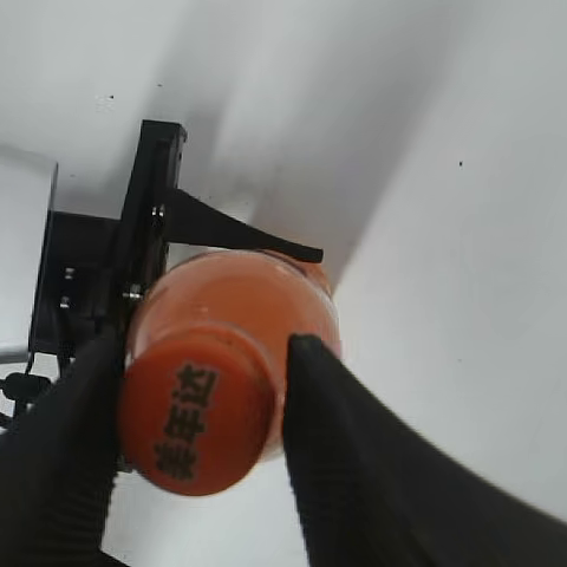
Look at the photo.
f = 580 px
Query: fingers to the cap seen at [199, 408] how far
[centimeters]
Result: 1.5 cm
